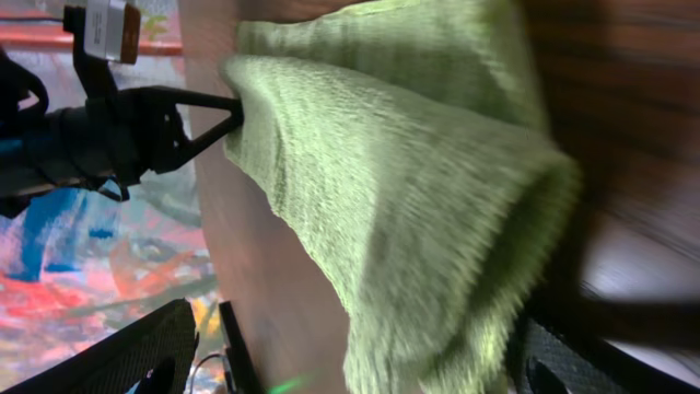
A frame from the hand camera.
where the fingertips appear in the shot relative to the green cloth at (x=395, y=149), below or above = below
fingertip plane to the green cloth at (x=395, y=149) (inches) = 0.5
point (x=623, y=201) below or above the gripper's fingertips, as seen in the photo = above
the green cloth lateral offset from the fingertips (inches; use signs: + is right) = 0.5
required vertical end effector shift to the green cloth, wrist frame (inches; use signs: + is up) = 1.8
